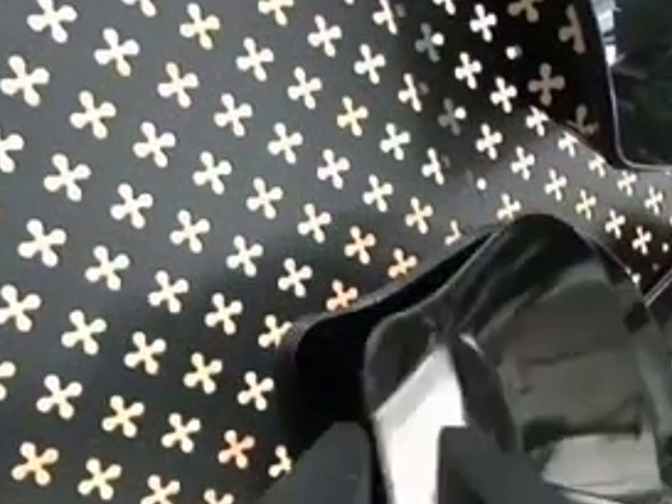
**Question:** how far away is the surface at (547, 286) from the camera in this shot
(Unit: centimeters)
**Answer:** Somewhere near 14.9cm.

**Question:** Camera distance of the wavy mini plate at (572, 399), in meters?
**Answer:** Its depth is about 0.156m.

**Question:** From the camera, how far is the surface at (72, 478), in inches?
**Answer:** Depth: 5.1in.

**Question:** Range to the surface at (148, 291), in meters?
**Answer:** That's 0.138m.

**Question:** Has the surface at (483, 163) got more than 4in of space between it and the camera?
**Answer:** Yes.

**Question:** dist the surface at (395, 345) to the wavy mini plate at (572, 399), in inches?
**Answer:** Around 2.0in.

